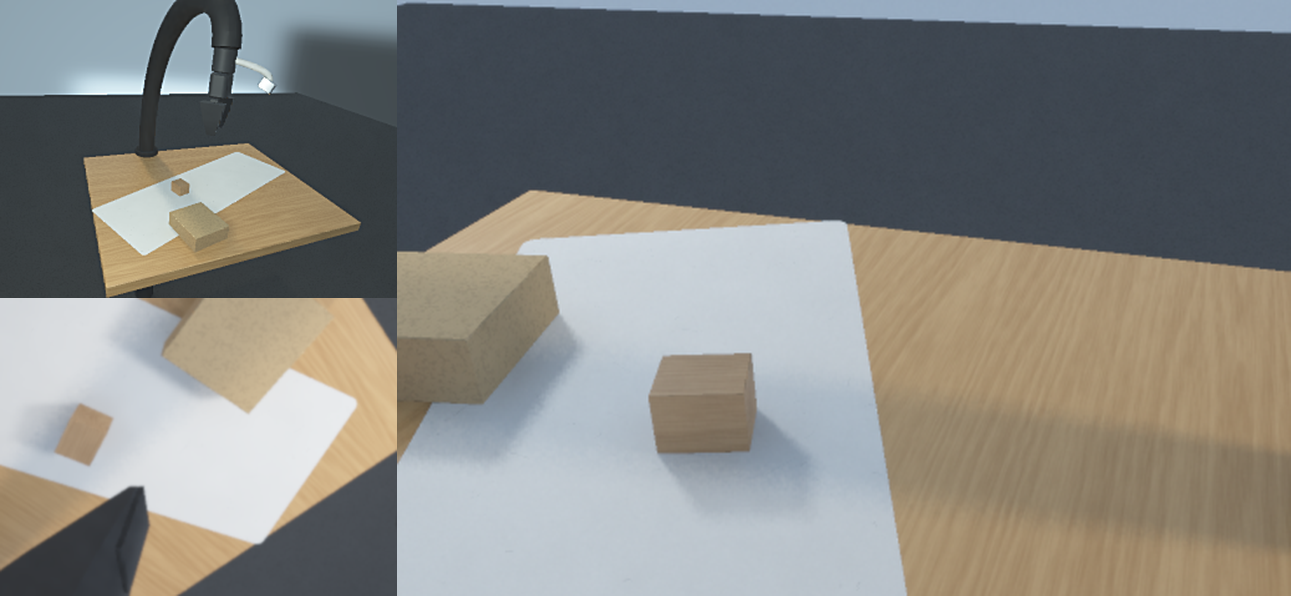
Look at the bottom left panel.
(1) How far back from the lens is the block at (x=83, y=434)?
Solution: About 40.0 cm
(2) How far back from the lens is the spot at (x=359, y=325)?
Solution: About 36.8 cm
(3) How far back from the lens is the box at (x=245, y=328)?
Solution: About 33.2 cm
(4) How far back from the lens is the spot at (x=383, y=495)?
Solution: About 148.7 cm
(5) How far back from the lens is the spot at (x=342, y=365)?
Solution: About 39.2 cm
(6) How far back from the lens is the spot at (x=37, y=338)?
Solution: About 38.1 cm
